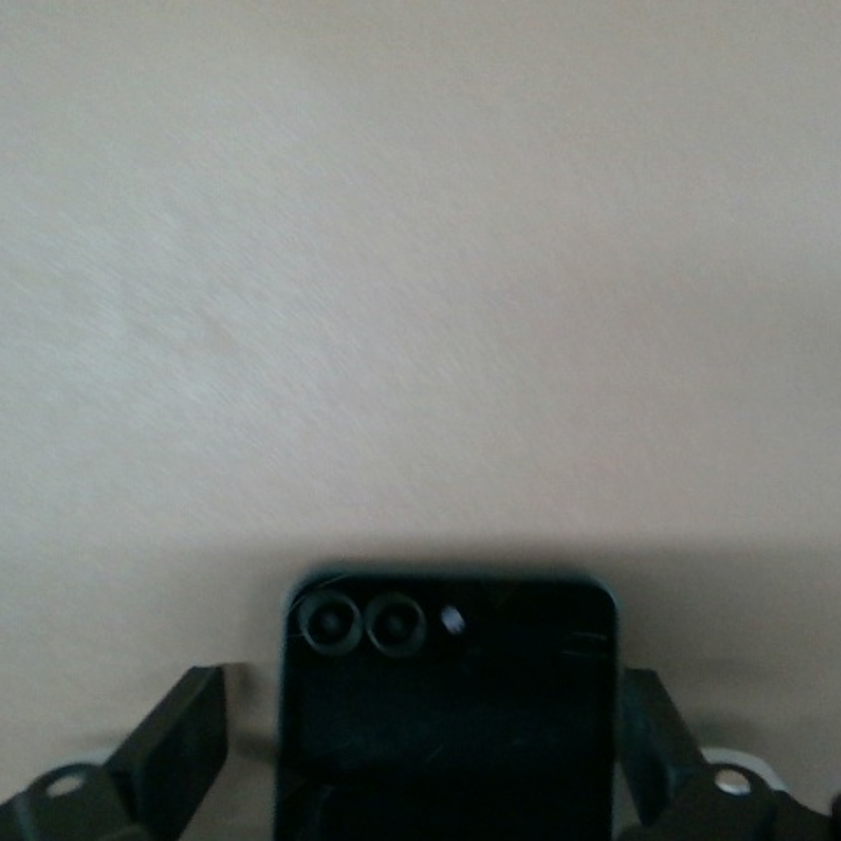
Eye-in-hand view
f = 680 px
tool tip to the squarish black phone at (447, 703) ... 2.0 centimetres
